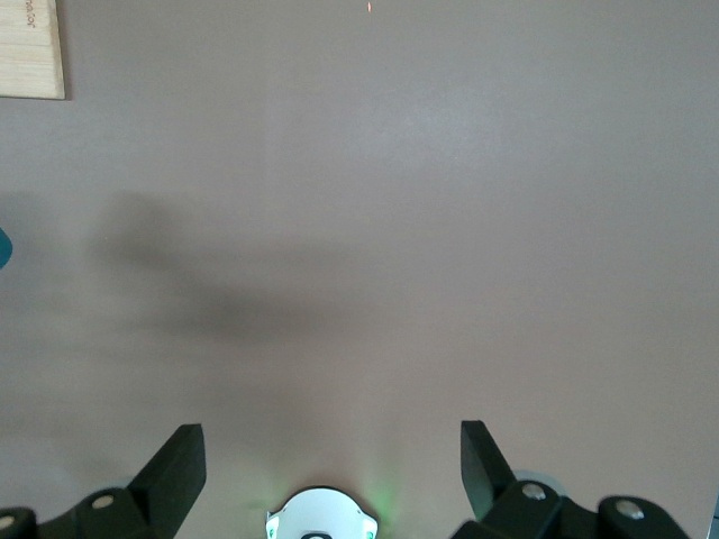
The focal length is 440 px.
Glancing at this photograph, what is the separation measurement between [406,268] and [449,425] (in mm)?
270

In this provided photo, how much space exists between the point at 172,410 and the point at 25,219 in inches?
14.30

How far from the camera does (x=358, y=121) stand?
1.988ft

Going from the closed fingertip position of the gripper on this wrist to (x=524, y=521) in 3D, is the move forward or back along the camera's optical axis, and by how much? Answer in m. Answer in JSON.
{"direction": "back", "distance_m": 0.070}

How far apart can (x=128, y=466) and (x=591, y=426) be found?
2.526ft

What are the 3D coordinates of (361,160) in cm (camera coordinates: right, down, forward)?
(-0.2, -15.8, 61.7)

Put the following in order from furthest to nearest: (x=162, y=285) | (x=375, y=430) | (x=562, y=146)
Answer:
(x=375, y=430) > (x=162, y=285) > (x=562, y=146)

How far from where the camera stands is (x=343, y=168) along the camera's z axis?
0.62 metres

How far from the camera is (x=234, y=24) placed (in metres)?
0.58

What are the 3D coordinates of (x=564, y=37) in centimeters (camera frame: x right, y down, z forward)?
(27.3, -31.6, 58.1)

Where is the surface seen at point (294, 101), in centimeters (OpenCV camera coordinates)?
(-9.3, -23.5, 60.1)

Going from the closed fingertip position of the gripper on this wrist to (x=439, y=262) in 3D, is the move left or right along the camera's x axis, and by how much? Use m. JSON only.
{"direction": "right", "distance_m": 0.126}

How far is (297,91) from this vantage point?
1.961ft

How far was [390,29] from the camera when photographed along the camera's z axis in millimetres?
581

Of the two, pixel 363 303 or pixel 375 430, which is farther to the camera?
pixel 375 430

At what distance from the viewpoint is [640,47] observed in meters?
0.58

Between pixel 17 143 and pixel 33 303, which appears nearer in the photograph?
pixel 17 143

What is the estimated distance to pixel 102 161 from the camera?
619 millimetres

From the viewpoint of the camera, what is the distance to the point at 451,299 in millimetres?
659

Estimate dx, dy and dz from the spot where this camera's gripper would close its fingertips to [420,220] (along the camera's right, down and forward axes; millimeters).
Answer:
(96, -134, 471)

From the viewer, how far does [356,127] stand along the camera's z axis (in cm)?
60.7

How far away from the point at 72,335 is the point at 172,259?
0.681 feet

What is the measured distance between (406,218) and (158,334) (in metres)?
0.42

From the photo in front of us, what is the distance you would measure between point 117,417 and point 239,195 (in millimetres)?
420

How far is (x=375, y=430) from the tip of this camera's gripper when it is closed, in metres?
0.58

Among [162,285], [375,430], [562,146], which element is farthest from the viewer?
[375,430]

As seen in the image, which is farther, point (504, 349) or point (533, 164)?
point (504, 349)
